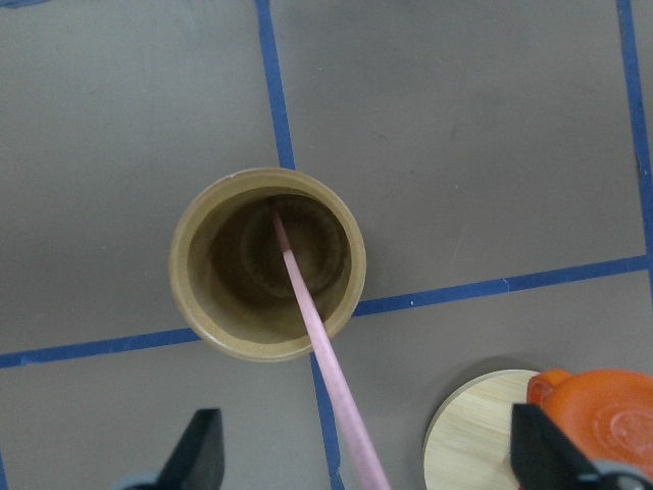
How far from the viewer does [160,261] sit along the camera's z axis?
1.059ft

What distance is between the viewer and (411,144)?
31.8cm

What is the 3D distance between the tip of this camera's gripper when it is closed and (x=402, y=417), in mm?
184

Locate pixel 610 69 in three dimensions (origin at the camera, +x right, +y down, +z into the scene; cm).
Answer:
(18.6, -11.5, 31.4)

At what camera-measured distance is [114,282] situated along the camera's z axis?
324 millimetres

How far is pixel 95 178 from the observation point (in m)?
0.320

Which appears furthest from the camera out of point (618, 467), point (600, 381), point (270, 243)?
point (270, 243)

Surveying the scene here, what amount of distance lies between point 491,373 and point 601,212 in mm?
132

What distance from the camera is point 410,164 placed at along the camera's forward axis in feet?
1.046

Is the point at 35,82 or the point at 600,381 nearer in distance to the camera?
the point at 600,381

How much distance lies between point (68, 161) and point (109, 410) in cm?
17.4

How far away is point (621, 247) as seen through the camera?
321mm

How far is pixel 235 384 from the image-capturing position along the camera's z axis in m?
0.327

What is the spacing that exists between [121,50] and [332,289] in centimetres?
21.3

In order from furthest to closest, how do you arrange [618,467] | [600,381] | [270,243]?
[270,243]
[600,381]
[618,467]

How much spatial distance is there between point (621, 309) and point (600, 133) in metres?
0.122

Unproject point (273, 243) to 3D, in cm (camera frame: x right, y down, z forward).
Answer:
(-3.9, 0.1, 31.4)

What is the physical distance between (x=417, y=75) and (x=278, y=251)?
0.494 feet

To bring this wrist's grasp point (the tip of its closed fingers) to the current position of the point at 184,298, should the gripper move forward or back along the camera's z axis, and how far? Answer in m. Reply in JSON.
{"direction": "forward", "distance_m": 0.037}

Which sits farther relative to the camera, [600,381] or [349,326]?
[349,326]

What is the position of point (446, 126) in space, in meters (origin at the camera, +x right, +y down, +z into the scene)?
(0.077, -0.078, 0.317)

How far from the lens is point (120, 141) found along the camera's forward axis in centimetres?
31.9

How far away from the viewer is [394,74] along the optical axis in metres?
0.316

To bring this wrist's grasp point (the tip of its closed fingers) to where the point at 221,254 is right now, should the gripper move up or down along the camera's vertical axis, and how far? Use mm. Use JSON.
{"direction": "up", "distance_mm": 53}

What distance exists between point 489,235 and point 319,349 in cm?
18.2

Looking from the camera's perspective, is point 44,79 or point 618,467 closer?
point 618,467

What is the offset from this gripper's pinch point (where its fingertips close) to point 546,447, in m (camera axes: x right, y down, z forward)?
(0.045, -0.007, -0.038)
